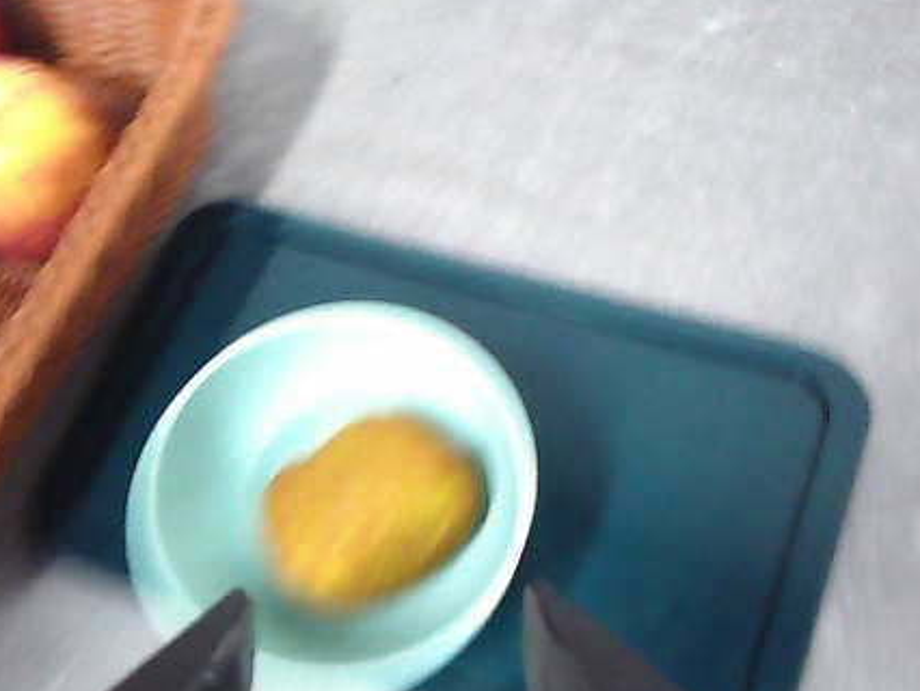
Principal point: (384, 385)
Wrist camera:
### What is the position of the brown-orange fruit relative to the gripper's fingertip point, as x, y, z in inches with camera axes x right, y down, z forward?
(-0.2, 0.4, 6.8)

